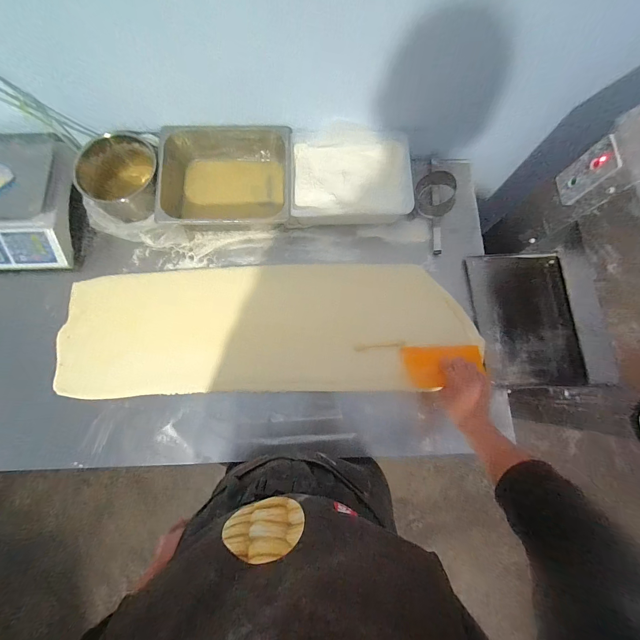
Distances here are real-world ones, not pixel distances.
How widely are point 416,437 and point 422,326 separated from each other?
26.4cm

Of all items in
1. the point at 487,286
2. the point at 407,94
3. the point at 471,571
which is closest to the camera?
the point at 407,94

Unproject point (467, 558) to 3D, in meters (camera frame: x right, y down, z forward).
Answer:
(0.642, 1.037, 1.274)

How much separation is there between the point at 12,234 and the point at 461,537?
6.317ft

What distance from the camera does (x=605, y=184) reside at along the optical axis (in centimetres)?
55.4

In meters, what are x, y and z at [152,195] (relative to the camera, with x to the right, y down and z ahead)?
(-0.423, -0.314, 0.738)

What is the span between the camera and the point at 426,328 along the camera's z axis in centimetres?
71.1

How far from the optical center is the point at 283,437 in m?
0.699

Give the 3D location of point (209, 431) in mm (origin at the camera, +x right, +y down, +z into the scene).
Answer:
(-267, 268, 704)

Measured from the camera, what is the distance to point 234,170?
792mm

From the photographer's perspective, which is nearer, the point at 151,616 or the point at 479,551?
the point at 151,616

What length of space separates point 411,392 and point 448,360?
11.9 centimetres

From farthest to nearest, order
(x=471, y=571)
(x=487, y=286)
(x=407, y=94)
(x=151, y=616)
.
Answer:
1. (x=471, y=571)
2. (x=487, y=286)
3. (x=407, y=94)
4. (x=151, y=616)

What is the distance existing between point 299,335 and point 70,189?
68.8 centimetres

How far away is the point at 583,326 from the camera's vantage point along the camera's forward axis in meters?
0.699

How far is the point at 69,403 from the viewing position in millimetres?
729

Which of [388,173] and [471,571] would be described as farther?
[471,571]

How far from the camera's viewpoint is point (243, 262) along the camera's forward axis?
78.8cm

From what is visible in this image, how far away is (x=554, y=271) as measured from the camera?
0.777 meters

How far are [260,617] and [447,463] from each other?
1.468 metres

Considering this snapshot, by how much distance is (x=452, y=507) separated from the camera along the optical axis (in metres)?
1.355

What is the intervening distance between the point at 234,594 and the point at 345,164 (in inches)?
32.64
